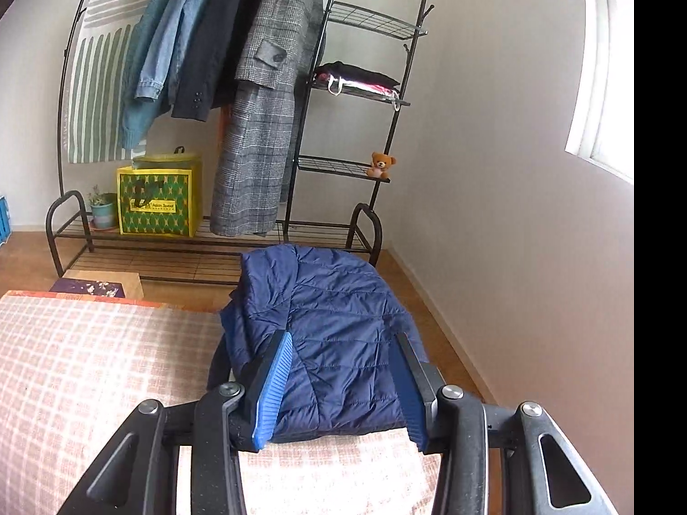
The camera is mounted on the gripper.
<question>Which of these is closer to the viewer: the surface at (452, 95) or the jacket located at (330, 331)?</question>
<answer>The jacket located at (330, 331).</answer>
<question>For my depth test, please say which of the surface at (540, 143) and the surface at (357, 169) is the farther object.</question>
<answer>The surface at (357, 169).</answer>
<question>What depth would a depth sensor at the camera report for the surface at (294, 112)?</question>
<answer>87.2 cm.</answer>
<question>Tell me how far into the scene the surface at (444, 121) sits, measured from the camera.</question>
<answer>115.4 cm.</answer>
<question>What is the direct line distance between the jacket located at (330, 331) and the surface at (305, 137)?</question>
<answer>111.3 cm.</answer>
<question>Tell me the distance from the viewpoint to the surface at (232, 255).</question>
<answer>131.0 cm.</answer>
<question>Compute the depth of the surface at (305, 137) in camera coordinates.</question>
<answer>127.3 cm.</answer>
